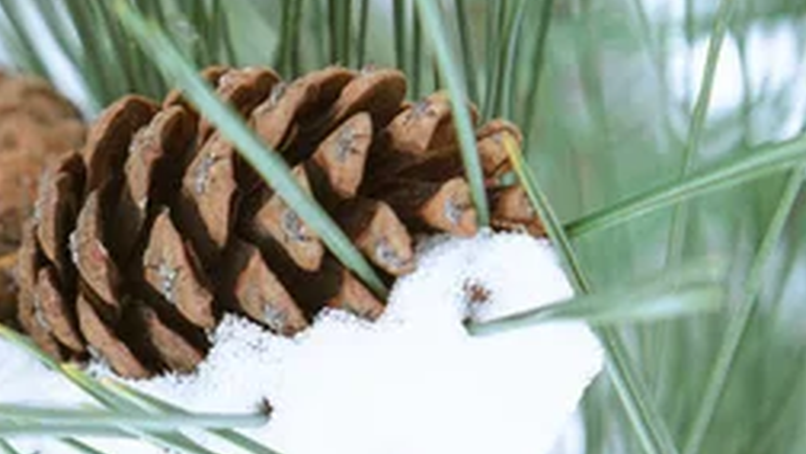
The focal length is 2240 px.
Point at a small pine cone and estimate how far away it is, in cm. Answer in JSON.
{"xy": [228, 228], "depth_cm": 26.6}
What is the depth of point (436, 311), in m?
0.253
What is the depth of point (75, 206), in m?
0.276
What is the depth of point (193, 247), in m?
0.267
